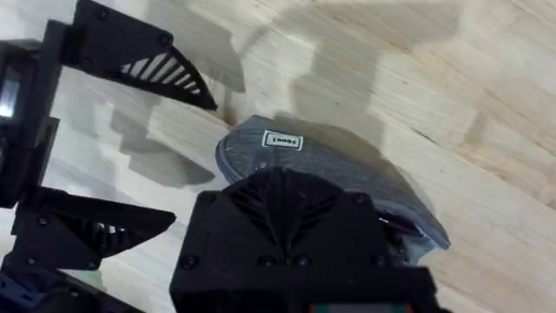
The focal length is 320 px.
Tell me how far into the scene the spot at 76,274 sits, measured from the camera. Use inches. 16.4
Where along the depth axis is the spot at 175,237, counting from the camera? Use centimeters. 38.6
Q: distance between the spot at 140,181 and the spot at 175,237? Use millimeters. 81
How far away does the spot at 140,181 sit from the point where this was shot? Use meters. 0.368
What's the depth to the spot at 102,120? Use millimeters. 350
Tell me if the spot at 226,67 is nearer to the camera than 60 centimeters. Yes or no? yes
